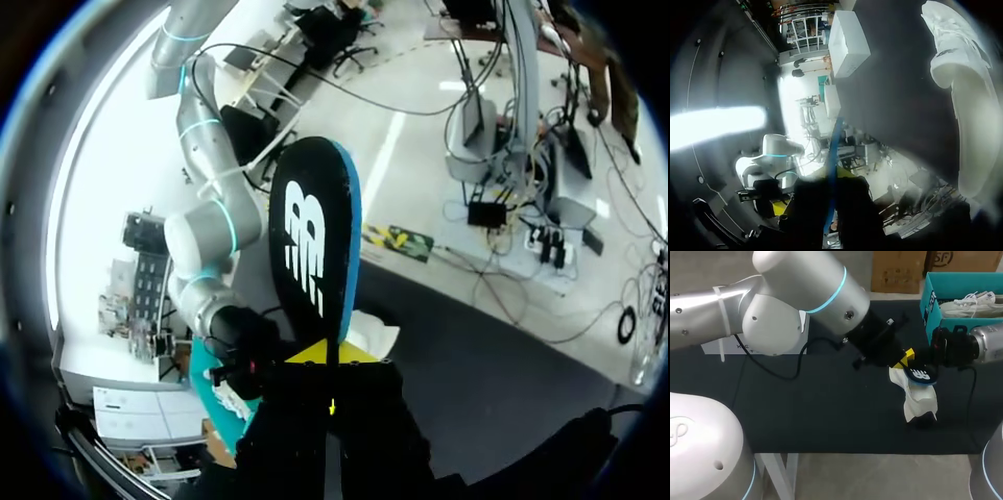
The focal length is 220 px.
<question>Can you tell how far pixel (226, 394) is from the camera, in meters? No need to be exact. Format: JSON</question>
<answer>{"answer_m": 0.5}</answer>
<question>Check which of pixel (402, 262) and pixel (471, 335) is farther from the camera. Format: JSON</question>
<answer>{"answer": "pixel (402, 262)"}</answer>
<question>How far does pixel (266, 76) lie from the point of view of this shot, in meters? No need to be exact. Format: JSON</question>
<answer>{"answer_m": 1.9}</answer>
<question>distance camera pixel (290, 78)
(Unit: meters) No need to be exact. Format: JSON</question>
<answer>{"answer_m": 2.5}</answer>
